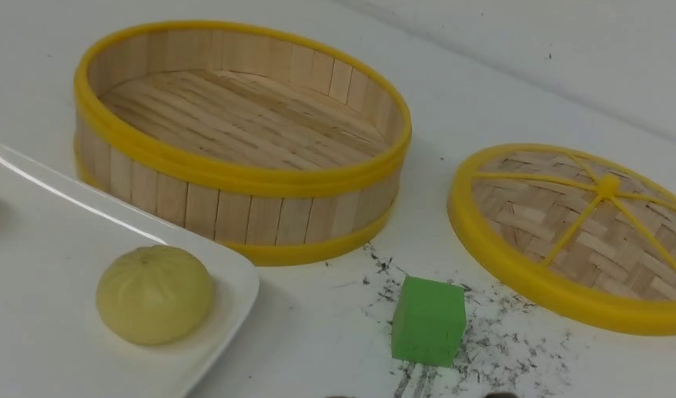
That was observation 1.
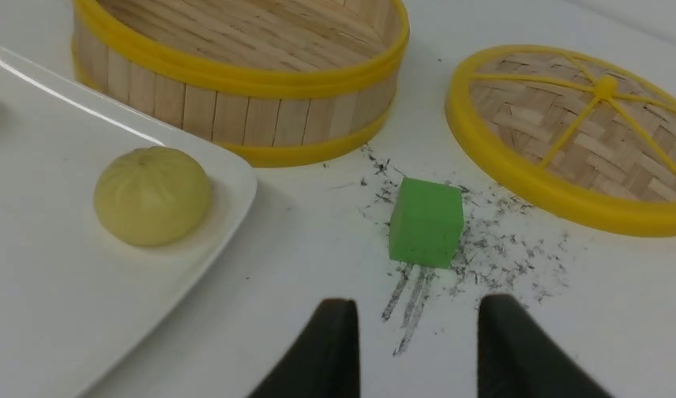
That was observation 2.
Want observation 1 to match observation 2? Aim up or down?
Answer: down
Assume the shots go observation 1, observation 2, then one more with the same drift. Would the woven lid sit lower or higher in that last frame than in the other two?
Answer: higher
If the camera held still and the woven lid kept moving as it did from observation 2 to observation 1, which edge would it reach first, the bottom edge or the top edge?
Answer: the bottom edge
